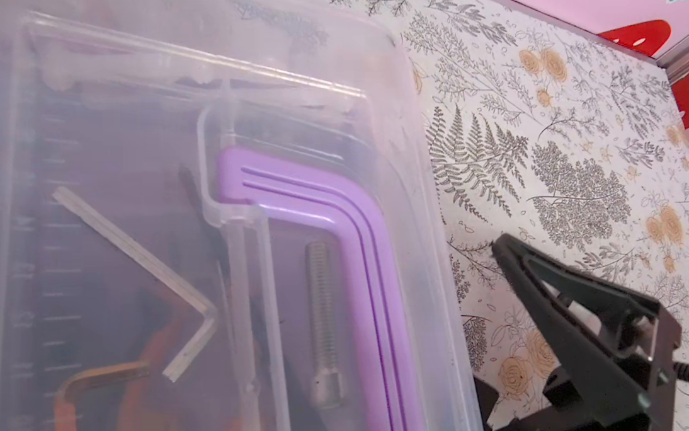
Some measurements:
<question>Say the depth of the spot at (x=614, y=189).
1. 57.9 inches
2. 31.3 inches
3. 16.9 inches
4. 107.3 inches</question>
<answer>3</answer>
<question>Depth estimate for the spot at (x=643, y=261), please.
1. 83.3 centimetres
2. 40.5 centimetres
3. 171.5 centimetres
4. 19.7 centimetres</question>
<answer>2</answer>
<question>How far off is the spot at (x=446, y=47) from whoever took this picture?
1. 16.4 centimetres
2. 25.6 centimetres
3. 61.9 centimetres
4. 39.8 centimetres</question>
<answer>4</answer>
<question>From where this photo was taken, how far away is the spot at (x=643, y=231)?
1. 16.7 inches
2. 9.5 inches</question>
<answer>1</answer>
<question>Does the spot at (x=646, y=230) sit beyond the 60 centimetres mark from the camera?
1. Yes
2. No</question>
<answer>2</answer>
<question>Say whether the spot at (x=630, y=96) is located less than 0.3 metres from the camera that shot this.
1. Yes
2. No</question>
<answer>2</answer>
